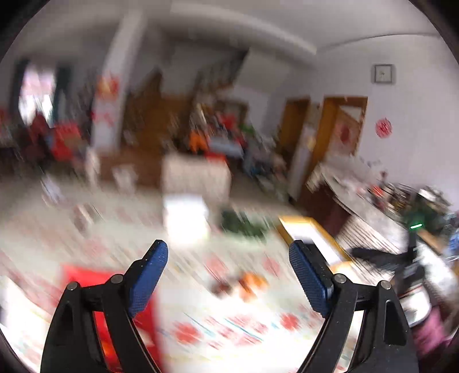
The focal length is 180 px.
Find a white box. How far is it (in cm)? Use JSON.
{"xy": [185, 215], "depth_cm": 58.3}
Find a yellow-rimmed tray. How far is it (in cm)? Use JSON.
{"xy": [313, 238], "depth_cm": 74.0}
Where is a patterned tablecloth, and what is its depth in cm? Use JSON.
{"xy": [229, 324], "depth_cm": 31.5}
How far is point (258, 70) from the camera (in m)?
3.728
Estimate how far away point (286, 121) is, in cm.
380.5
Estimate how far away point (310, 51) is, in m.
2.054
